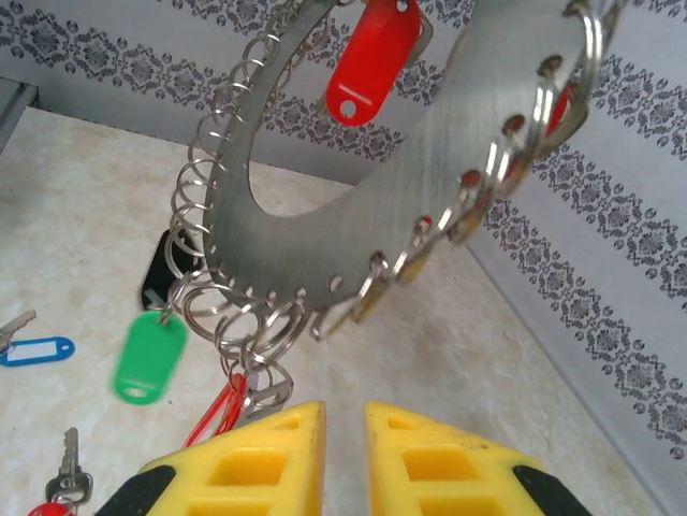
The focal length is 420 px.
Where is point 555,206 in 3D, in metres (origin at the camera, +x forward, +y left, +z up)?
(0.697, -0.351, 0.092)

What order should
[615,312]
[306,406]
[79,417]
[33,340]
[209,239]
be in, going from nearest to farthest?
[306,406]
[209,239]
[79,417]
[33,340]
[615,312]

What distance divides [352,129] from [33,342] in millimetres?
613

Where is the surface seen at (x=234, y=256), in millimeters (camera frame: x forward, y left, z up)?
(125, 32, 2)

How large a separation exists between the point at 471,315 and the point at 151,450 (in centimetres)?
46.6

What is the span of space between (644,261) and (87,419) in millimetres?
662

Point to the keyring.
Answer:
(355, 230)

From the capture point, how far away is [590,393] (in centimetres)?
60.0

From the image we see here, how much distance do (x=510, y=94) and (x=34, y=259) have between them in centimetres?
43.9

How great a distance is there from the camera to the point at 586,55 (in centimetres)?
6.6

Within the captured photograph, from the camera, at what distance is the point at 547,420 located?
518 millimetres

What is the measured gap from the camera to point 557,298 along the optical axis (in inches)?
26.36

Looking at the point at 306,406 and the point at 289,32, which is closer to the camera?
the point at 306,406

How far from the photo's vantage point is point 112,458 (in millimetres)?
289

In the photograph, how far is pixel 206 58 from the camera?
631 mm

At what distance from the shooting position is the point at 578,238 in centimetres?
65.5

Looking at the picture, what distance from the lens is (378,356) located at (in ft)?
1.567

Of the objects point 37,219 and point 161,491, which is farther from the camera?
point 37,219
